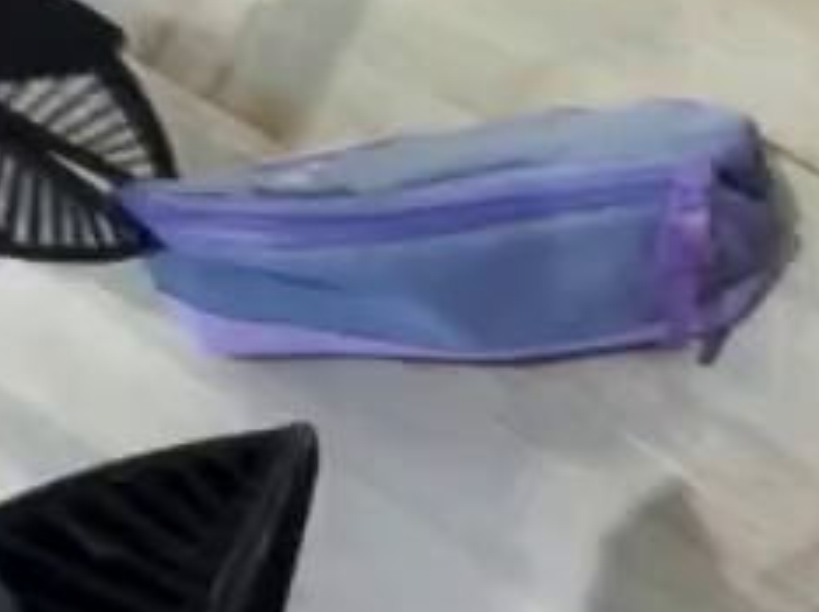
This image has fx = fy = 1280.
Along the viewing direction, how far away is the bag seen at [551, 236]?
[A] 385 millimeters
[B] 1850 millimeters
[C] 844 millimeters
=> [A] 385 millimeters
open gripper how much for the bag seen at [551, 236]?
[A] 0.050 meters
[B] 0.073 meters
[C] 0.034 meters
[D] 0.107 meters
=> [B] 0.073 meters
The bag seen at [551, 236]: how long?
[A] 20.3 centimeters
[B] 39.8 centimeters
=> [A] 20.3 centimeters
